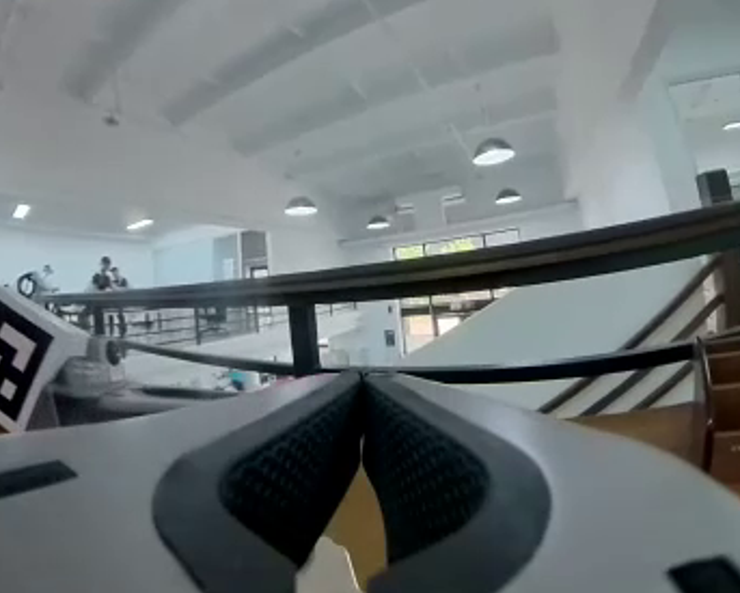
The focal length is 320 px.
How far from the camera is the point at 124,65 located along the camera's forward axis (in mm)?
2728

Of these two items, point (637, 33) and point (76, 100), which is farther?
point (76, 100)

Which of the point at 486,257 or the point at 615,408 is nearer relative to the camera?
the point at 486,257

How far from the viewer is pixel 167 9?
78.79 inches

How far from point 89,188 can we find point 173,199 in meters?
1.347

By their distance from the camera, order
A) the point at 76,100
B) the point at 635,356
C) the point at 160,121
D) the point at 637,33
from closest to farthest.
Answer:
the point at 635,356 → the point at 637,33 → the point at 76,100 → the point at 160,121

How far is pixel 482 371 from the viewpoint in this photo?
2.162 feet

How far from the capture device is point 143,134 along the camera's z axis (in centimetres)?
414.4

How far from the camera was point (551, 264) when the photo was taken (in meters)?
0.516

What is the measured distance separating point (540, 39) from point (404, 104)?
222.4 cm

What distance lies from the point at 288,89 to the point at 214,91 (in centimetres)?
107.9

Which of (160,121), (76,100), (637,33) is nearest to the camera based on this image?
(637,33)

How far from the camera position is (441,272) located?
23.25 inches

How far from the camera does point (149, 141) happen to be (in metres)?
4.250

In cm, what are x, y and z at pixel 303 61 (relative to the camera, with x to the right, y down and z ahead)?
(-87.2, -291.2, 333.6)

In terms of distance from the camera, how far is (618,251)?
1.518 feet

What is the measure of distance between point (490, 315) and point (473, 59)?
3.630 m

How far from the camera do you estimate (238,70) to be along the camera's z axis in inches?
133.96

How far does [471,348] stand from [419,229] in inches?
187.31

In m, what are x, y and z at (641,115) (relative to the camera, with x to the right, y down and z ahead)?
(2.576, -1.507, 2.178)

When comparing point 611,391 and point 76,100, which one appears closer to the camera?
point 611,391

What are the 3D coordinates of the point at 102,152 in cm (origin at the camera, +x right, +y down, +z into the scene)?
(-413.3, -194.0, 378.8)

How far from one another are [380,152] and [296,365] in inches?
211.69
